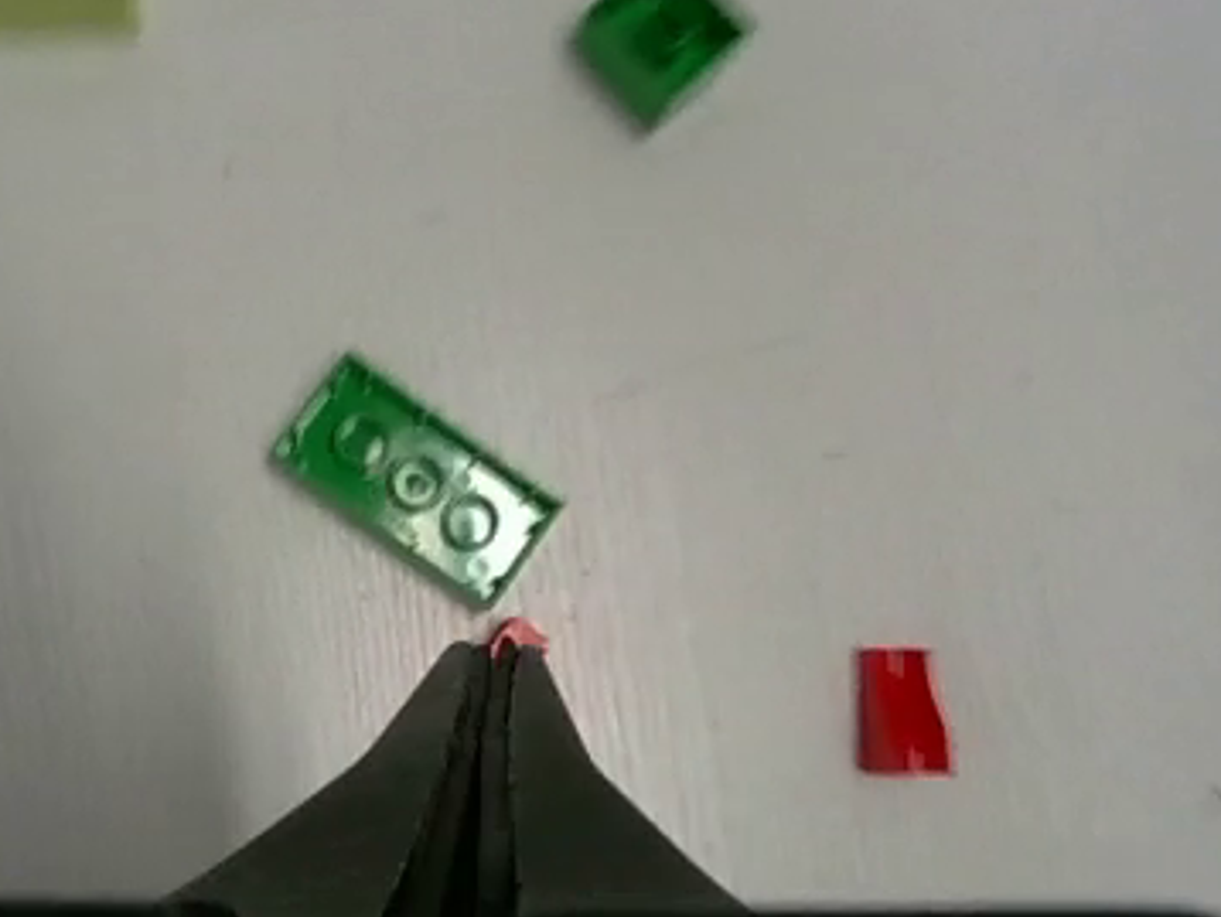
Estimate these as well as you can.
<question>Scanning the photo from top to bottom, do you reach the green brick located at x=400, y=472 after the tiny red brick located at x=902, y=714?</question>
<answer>No</answer>
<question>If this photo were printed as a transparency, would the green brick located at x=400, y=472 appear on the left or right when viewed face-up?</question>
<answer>Left</answer>
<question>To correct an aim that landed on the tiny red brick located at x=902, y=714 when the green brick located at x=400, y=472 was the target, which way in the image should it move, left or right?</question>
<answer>Left</answer>
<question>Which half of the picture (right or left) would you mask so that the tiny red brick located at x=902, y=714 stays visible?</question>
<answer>Left</answer>
